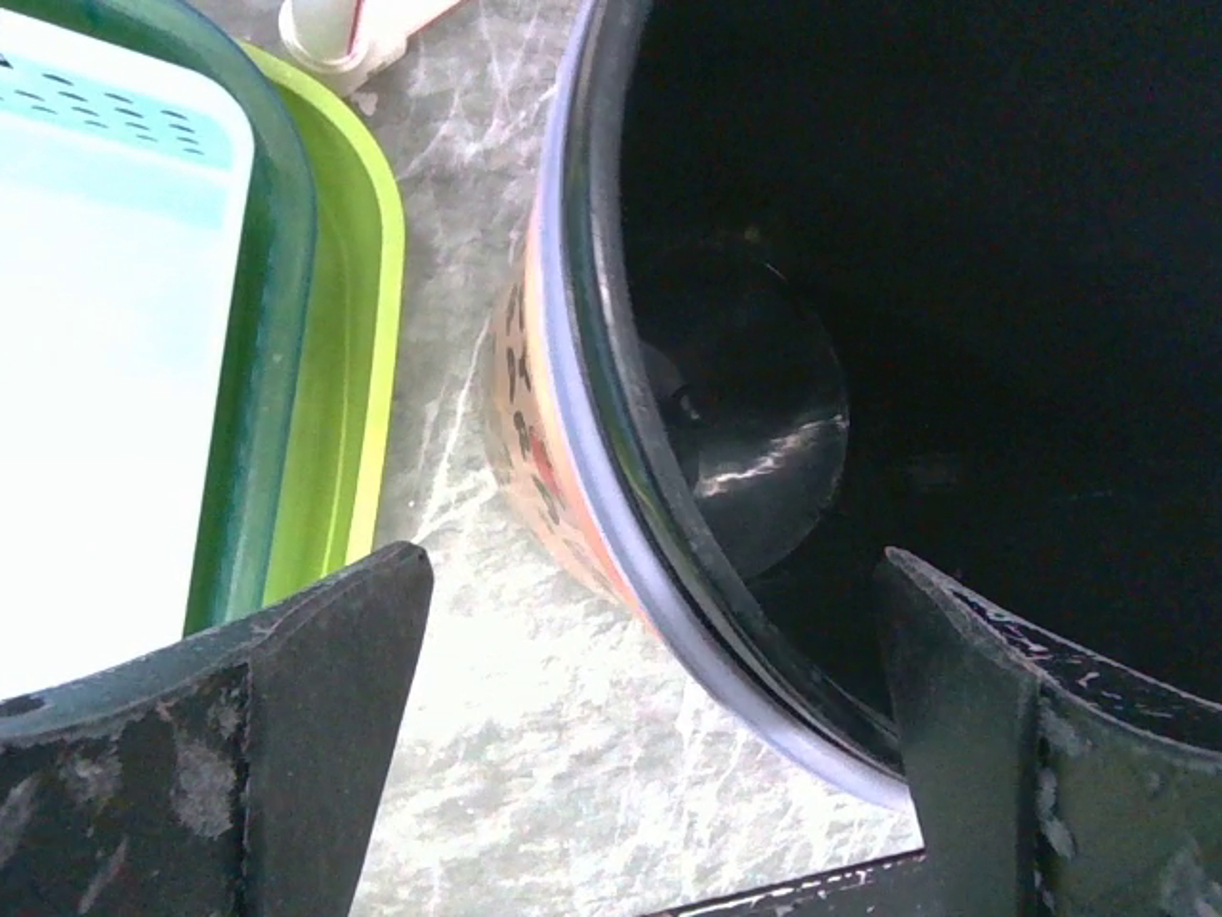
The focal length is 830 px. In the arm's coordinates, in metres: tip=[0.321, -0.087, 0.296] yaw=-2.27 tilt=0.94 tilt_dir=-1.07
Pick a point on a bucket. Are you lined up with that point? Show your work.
Bucket: at (1001, 291)
Going straight down, the gripper lands at: (647, 560)
Offset right in the image ≈ 0.192 m
Offset up in the image ≈ 0.079 m
Image right, in the arm's axes = (cos(yaw), sin(yaw)) = (cos(-2.27), sin(-2.27)) = (-0.644, -0.765)
Image up, in the arm's axes = (-sin(yaw), cos(yaw)) = (0.765, -0.644)
Move = offset right * image right + offset up * image up = 0.192 * (-0.644, -0.765) + 0.079 * (0.765, -0.644) = (-0.063, -0.198) m
Goal = tip + move = (0.321, -0.087) + (-0.063, -0.198) = (0.258, -0.285) m
Length of the move = sqrt((-0.063)^2 + (-0.198)^2) = 0.208 m
Lined up (within 0.02 m)? 0.208 >= 0.02, so no
